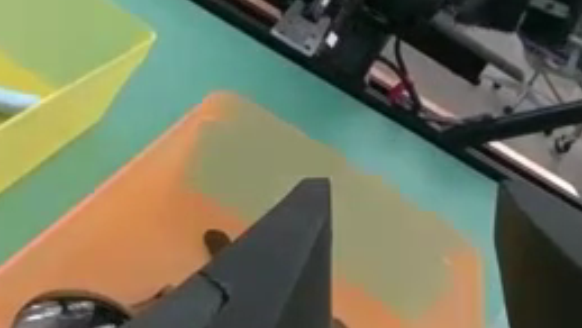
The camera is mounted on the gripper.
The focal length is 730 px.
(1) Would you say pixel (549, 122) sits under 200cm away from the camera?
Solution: Yes.
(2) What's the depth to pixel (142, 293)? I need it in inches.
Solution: About 14.9in.
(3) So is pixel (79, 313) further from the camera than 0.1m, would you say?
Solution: Yes.
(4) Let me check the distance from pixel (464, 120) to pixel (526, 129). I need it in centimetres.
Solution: About 7.3cm.
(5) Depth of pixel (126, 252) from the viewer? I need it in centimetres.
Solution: About 39.7cm.
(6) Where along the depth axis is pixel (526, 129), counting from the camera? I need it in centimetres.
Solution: About 78.2cm.
